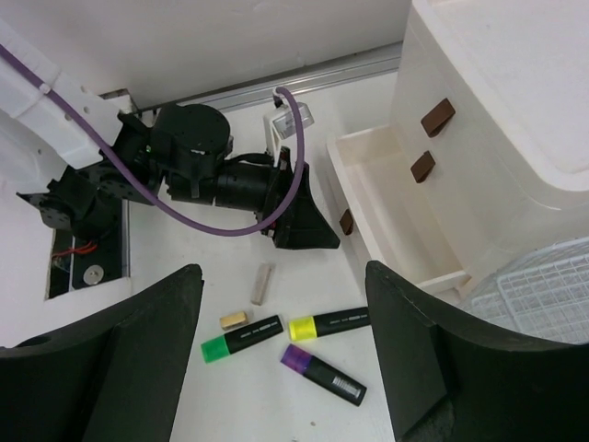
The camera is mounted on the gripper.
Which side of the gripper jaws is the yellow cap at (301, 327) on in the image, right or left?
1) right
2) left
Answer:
1) right
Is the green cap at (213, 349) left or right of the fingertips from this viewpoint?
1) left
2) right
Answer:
1) left
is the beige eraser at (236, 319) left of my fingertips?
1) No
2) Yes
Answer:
2) Yes
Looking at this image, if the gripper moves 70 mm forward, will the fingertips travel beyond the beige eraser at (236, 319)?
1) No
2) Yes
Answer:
1) No
